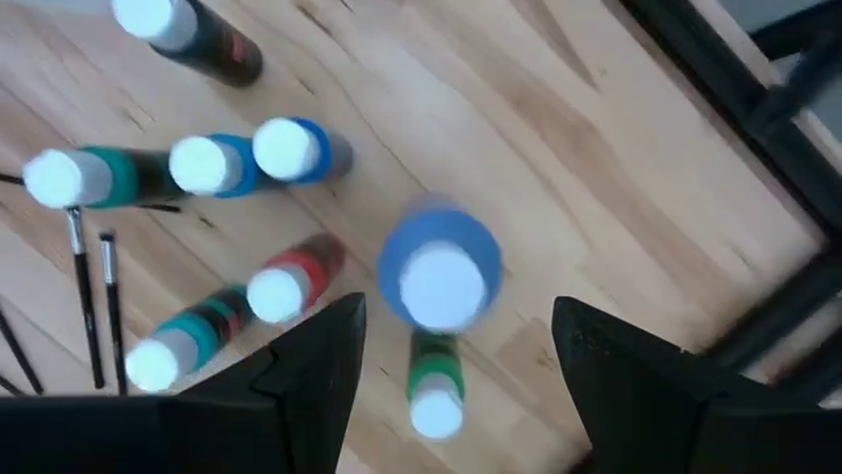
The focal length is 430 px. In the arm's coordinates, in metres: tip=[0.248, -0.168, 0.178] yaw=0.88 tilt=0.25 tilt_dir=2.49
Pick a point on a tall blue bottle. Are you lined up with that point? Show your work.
Tall blue bottle: pixel (437, 271)
Where the gripper would land: (455, 283)
Error right in the picture ~ -0.006 m
Error up in the picture ~ 0.003 m
Picture right, in the arm's axes = (cos(yaw), sin(yaw)) = (cos(0.88), sin(0.88)) = (0.637, 0.771)
Picture up, in the arm's axes = (-sin(yaw), cos(yaw)) = (-0.771, 0.637)
Move = error right * picture right + error up * picture up = -0.006 * (0.637, 0.771) + 0.003 * (-0.771, 0.637) = (-0.006, -0.003) m
Goal = tip + move = (0.248, -0.168) + (-0.006, -0.003) = (0.242, -0.171) m
Length of the move = sqrt((-0.006)**2 + (-0.003)**2) = 0.007 m
Lined up (within 0.02 m)? 0.007 < 0.02, so yes
